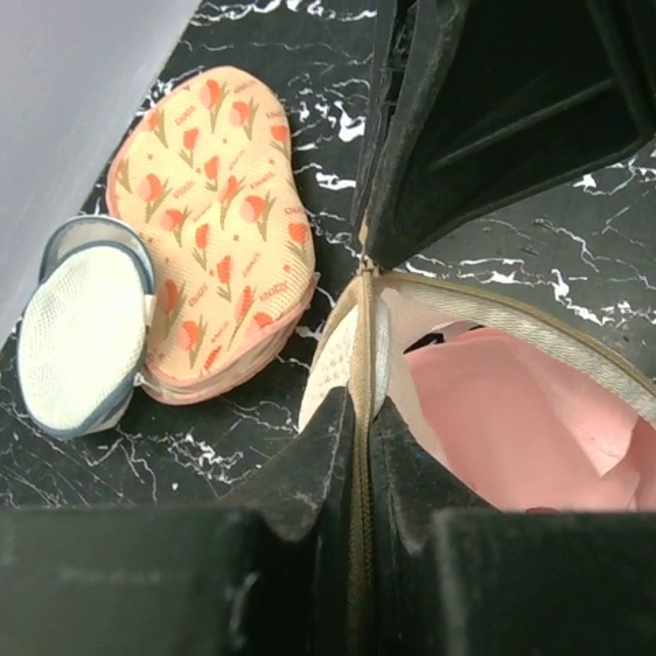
Please find the distance between the orange pouch at (201, 190) and the gripper's fingertips. Report lengths in centimeters. Leave out the unit. 42.3
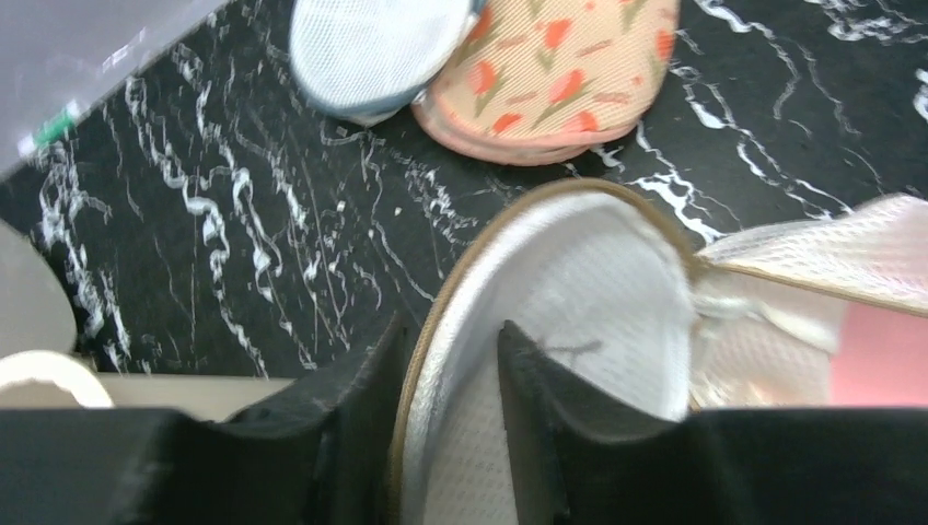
Please find the distance between the orange pouch at (546, 86) and the gripper's fingertips. Report lengths in centimeters. Leave out the unit. 22.3
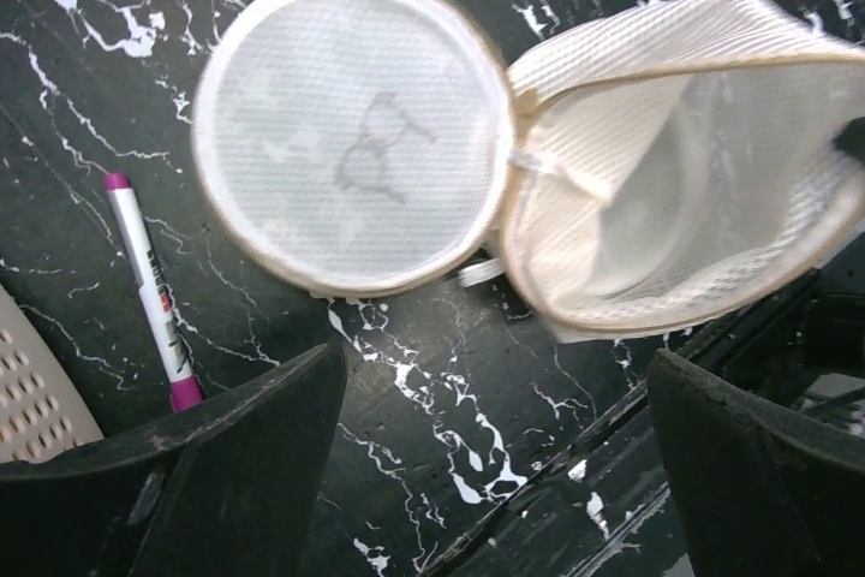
Please find the distance between the pink-capped marker at (185, 391) and the gripper's fingertips. Report lengths in centimeters. Leave out the unit. 18.1
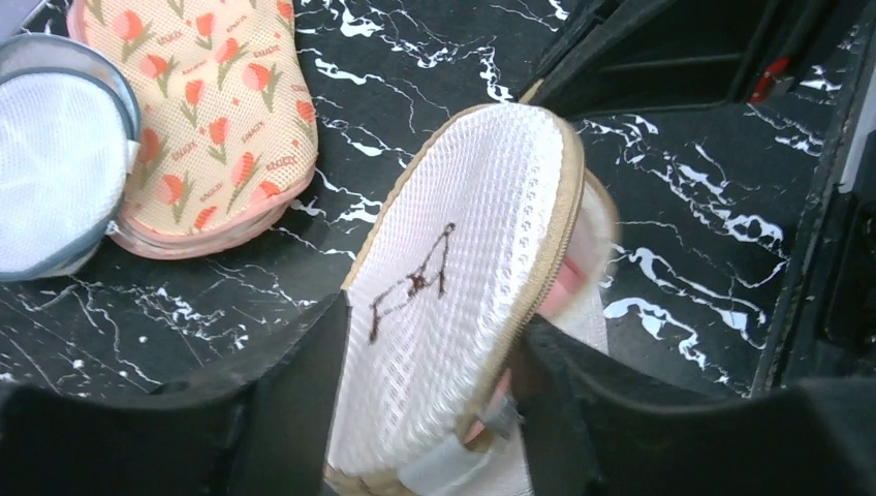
Please find the distance between the laundry bag at (68, 102) and the gripper's fingertips. Report lengths in centimeters. Leave out the unit. 34.5
